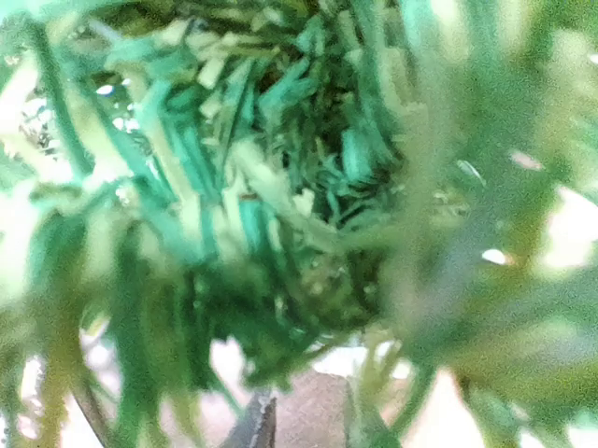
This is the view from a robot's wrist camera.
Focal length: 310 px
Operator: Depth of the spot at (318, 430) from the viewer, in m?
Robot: 0.130 metres
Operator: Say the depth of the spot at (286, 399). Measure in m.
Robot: 0.146 metres
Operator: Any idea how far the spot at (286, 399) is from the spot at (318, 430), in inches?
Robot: 1.0 inches
